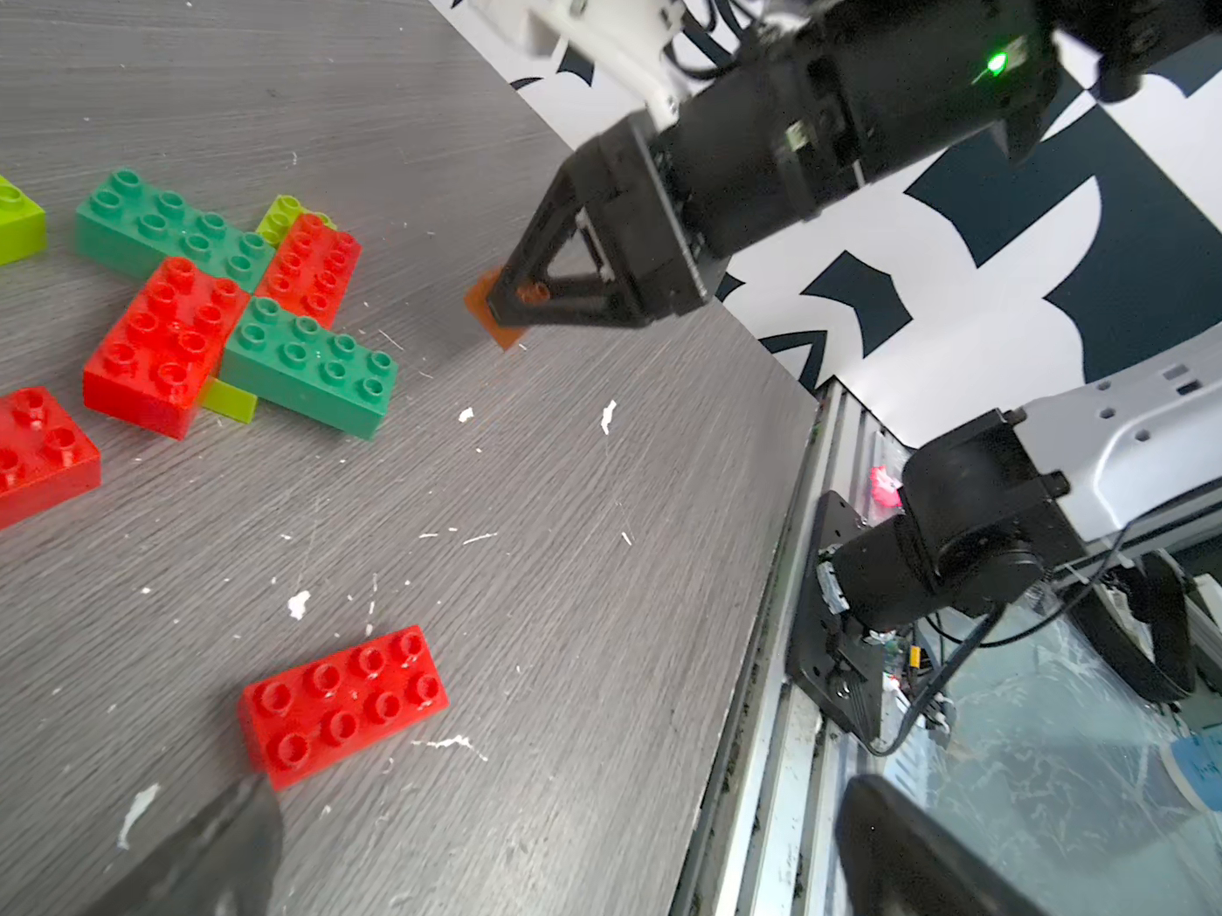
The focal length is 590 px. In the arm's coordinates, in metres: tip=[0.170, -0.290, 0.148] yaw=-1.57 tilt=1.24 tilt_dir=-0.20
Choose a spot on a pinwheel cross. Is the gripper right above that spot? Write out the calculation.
Pinwheel cross: at (240, 321)
Going straight down, the gripper lands at: (328, 915)
Error right in the picture ≈ -0.090 m
Error up in the picture ≈ 0.177 m
Picture right, in the arm's axes = (cos(yaw), sin(yaw)) = (cos(-1.57), sin(-1.57)) = (0.001, -1.000)
Picture up, in the arm's axes = (-sin(yaw), cos(yaw)) = (1.000, 0.001)
Move = error right × picture right + error up × picture up = -0.090 × (0.001, -1.000) + 0.177 × (1.000, 0.001) = (0.177, 0.090) m
Goal = tip + move = (0.170, -0.290) + (0.177, 0.090) = (0.347, -0.200) m
Distance to move = √(0.177² + 0.090²) = 0.199 m
Lined up (within 0.02 m)? 0.199 ≥ 0.02, so no
